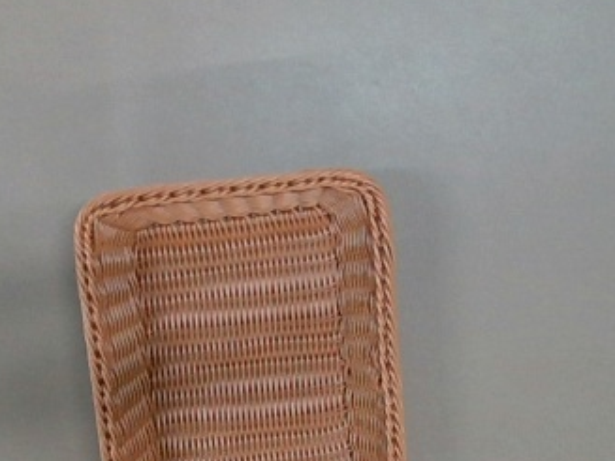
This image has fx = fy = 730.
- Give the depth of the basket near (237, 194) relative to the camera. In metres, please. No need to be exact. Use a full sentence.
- The estimated depth of the basket near (237, 194) from the camera is 0.57 metres.
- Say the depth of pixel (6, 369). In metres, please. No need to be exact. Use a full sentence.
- Along the camera's viewing axis, pixel (6, 369) is 0.61 metres out.
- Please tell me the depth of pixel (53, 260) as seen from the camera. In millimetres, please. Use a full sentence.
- The camera is separated from pixel (53, 260) by 608 millimetres.
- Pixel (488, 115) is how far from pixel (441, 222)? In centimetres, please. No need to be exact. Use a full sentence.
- Going straight from pixel (441, 222) to pixel (488, 115) covers 10 centimetres.
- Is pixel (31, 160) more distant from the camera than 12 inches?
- yep
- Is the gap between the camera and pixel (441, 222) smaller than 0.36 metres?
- nope
